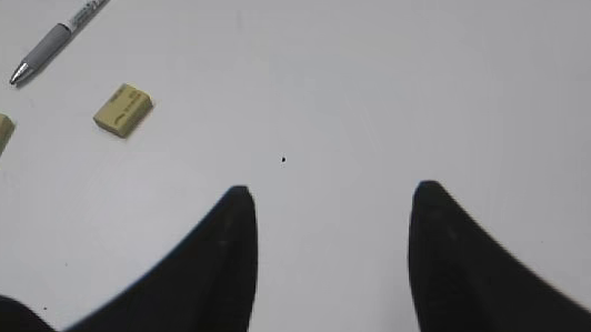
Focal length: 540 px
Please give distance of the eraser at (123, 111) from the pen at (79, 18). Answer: That's roughly 9.0 cm.
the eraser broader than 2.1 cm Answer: yes
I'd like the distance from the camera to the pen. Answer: I'd say 39.0 cm.
